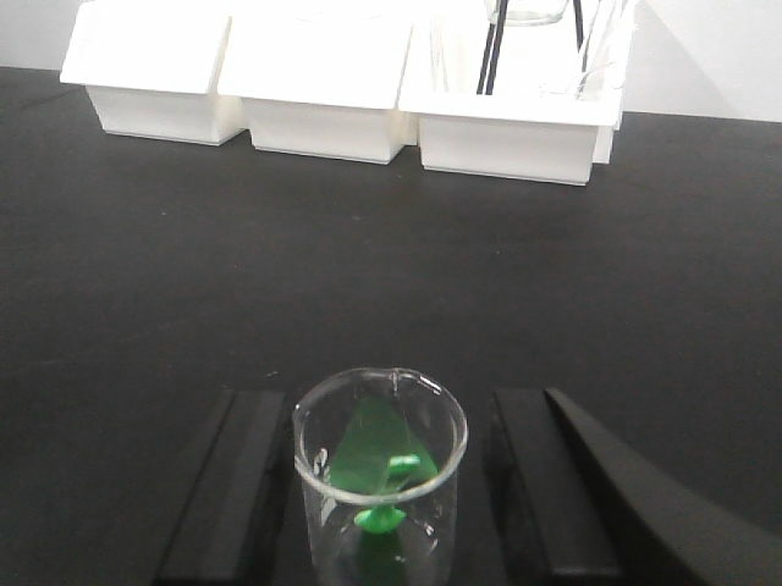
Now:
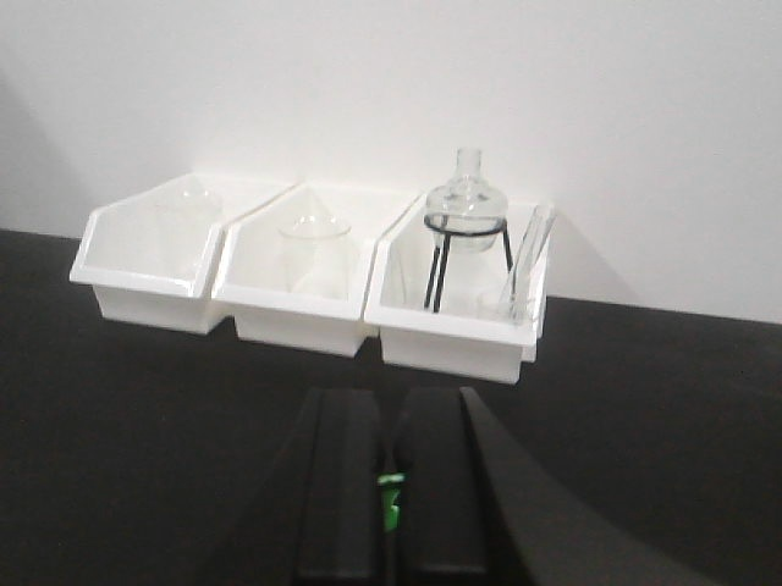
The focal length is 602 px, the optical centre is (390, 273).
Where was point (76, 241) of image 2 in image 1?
hidden
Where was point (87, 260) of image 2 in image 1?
[77, 58]
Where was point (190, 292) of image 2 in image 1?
[193, 86]
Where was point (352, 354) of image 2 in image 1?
[386, 160]
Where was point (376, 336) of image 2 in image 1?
[415, 142]
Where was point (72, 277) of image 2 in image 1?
[63, 79]
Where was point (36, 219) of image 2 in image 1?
[38, 50]
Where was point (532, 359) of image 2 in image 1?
[605, 160]
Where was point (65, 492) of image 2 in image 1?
[42, 278]
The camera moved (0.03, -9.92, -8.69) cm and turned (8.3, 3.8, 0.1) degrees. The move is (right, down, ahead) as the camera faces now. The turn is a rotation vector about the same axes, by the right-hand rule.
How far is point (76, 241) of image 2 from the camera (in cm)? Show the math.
Same point in image 1: hidden, so can't triangulate
Depth ≈ 88.4 cm
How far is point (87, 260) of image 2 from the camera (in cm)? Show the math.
Same point in image 1: (77, 58)
Lens distortion: small
With the camera's turn undone = (77, 58) rotated by (-8.3, -3.8, -0.1) degrees = (38, 147)
Shift in y = 147 − 260 = -113 px
Pixels from centre = 147 − 273 = -126 px
Depth = (focal length × move down − pixels from centre × move ahead) / shift = (602 × (-9.92) − (-126) × (-8.69)) / (-113) = (-5971.84 − 1094.94) / (-113) = -7066.78 / (-113) = 62.5 cm
